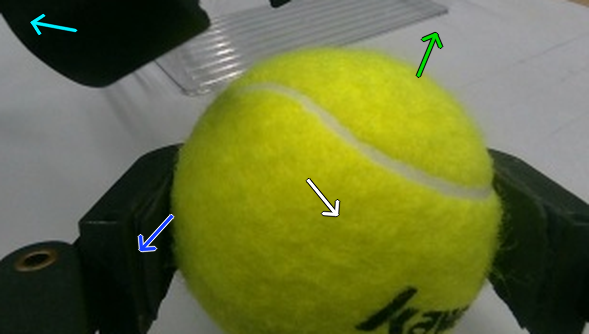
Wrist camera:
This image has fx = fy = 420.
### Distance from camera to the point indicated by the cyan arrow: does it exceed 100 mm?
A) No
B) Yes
A

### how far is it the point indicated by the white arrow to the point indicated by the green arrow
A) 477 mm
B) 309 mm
B

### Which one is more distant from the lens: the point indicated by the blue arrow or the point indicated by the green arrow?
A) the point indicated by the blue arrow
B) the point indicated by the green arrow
B

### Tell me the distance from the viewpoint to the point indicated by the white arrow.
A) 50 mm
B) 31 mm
A

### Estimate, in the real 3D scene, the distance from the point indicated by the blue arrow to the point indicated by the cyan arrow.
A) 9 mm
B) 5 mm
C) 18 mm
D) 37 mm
D

